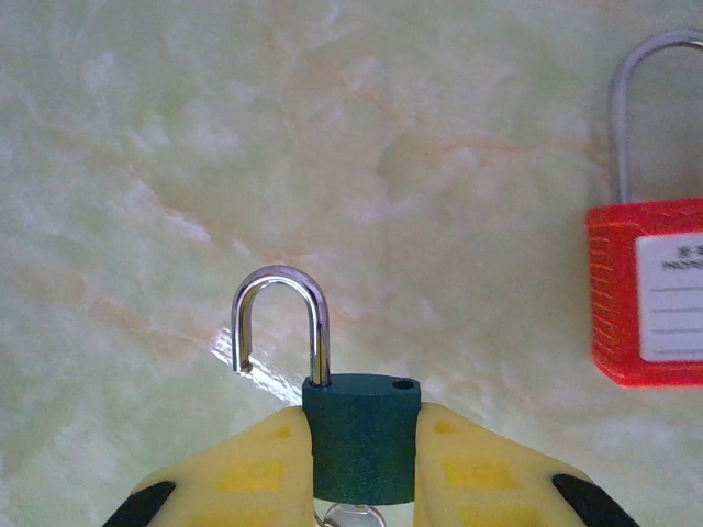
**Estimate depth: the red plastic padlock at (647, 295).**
Approx. 10.1 cm

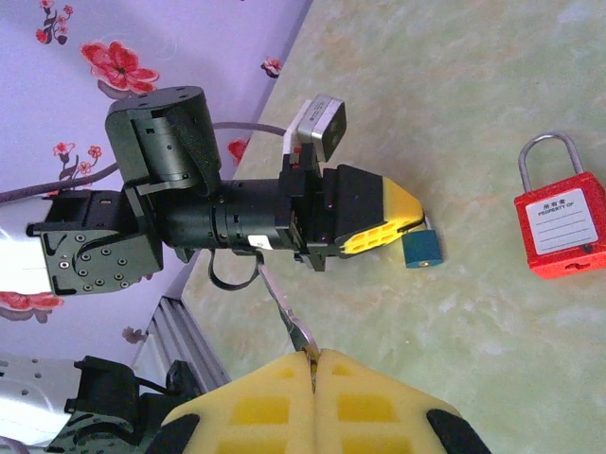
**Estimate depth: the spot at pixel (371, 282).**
Approx. 30.3 cm

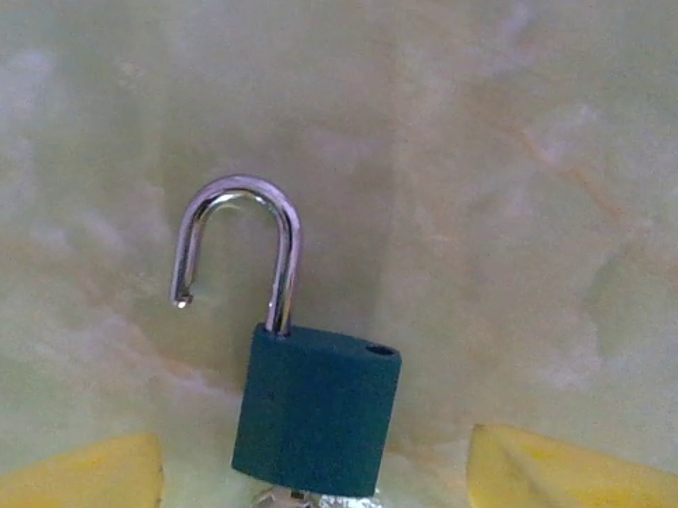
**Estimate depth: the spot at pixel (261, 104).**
Approx. 9.0 cm

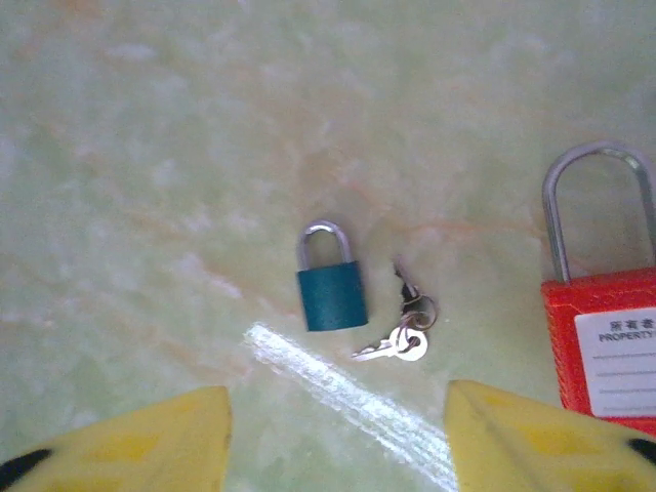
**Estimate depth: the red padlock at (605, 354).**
Approx. 11.3 cm

